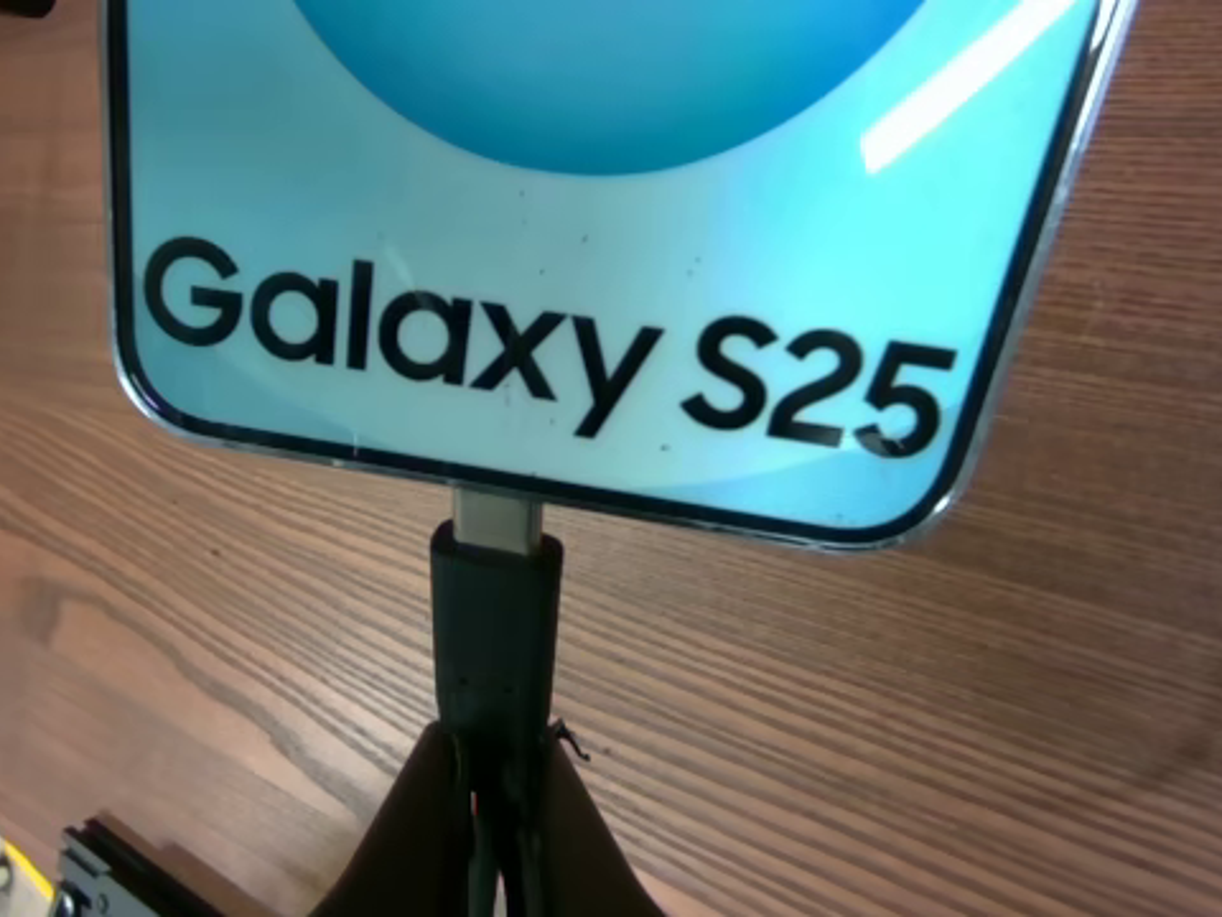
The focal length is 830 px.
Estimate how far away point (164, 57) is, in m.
0.06
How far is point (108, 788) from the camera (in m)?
0.48
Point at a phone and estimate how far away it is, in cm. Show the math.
Location: (586, 253)
Endpoints: (113, 273), (1039, 273)
Apparent size = 1039 - 113 = 926 px
Actual size: about 7.1 cm
Depth = focal length * actual size / apparent size = 830 * 7.1 / 926 = 6.4 cm
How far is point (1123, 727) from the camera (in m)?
0.23
